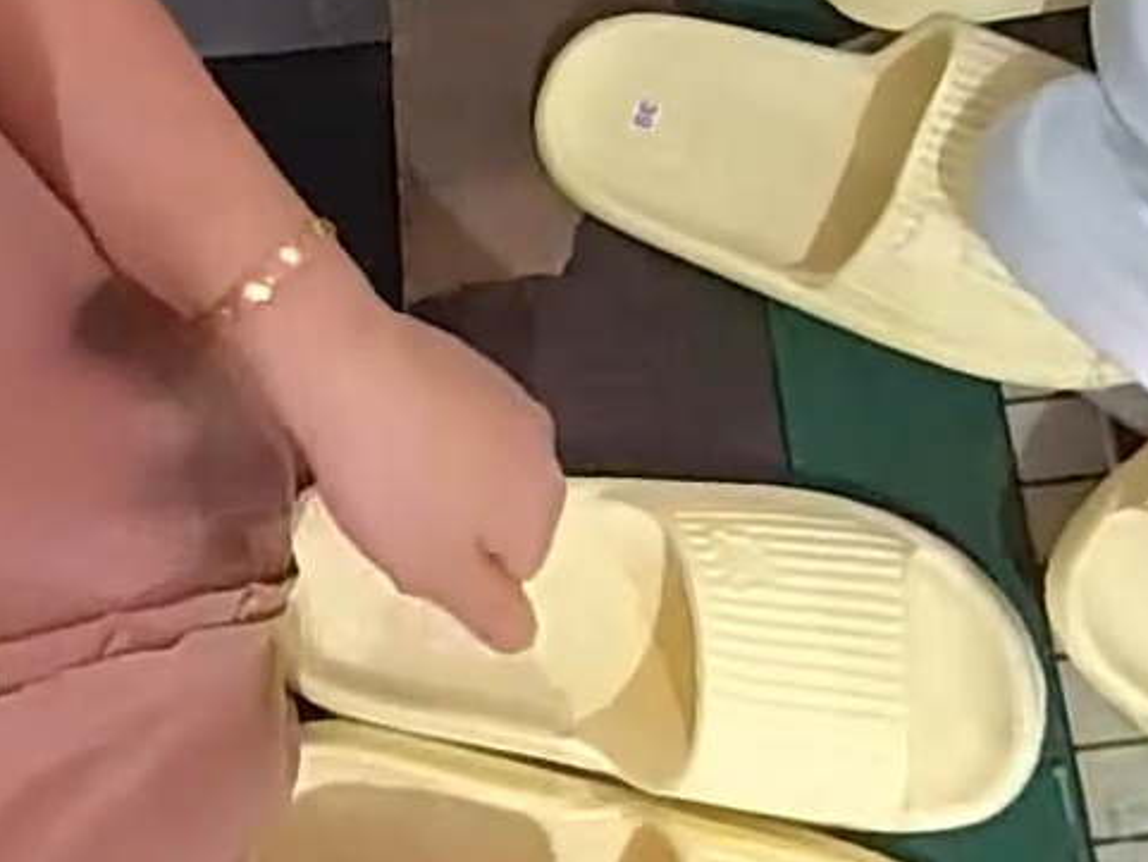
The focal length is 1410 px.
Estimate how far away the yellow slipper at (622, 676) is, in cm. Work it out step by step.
Edges: (296, 563), (1045, 706)
Physical size across the view ≈ 25.4 cm
Apparent size = sqrt((1045 - 296)^2 + (706 - 563)^2) = 763 px
Depth = focal length * physical size / apparent size = 1410 * 25.4 / 763 = 46.9 cm
